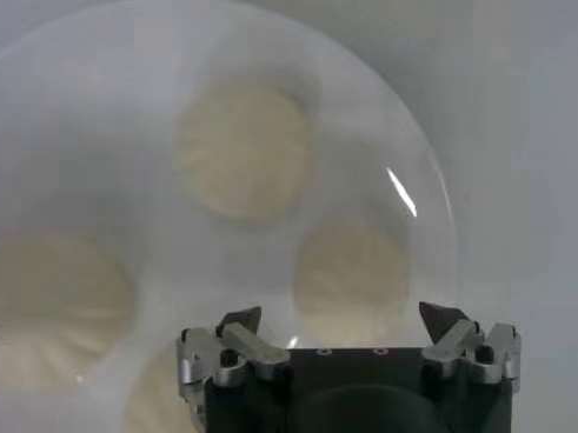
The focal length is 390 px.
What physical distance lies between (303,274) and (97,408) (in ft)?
0.464

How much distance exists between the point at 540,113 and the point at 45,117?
344mm

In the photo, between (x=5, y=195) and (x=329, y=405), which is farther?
(x=5, y=195)

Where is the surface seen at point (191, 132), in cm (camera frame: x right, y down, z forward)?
(-5.7, -4.9, 23.5)

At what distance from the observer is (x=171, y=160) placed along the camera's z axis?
23.4 centimetres

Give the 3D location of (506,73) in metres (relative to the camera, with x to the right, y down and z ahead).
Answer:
(0.171, -0.112, 0.289)

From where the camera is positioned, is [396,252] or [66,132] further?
[396,252]

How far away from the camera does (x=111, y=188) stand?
0.748 ft

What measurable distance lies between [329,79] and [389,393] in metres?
0.187

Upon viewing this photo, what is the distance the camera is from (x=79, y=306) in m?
0.227

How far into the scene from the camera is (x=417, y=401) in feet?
0.426

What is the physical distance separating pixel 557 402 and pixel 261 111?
0.343 meters

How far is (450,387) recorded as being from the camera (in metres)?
0.139

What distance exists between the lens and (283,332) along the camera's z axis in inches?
9.94

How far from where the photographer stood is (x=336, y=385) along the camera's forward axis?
0.463 feet

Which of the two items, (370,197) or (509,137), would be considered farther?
(509,137)

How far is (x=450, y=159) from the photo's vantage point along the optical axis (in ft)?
0.918

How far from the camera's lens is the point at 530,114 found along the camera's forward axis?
0.968 ft

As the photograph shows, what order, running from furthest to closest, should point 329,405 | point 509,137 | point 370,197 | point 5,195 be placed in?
point 509,137 → point 370,197 → point 5,195 → point 329,405

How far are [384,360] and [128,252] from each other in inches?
6.15

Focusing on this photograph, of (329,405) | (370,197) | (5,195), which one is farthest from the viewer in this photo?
(370,197)

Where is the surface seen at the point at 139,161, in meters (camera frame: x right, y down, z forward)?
(-0.085, -0.031, 0.230)

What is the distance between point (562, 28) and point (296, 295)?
306mm
